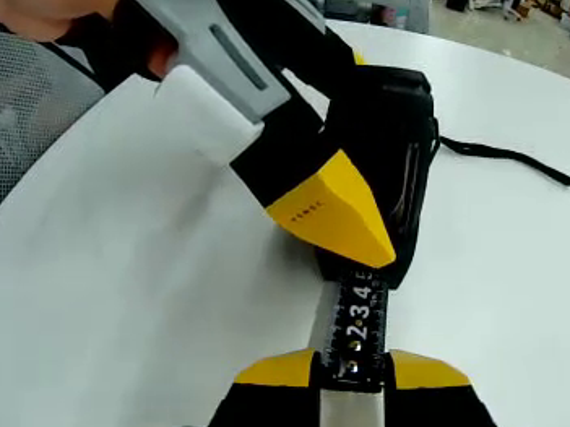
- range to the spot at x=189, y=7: 8.4 centimetres
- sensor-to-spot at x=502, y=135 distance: 24.3 centimetres
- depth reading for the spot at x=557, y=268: 15.6 centimetres
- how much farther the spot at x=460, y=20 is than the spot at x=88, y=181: 254.6 centimetres
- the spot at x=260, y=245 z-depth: 18.2 centimetres
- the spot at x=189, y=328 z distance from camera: 15.3 centimetres
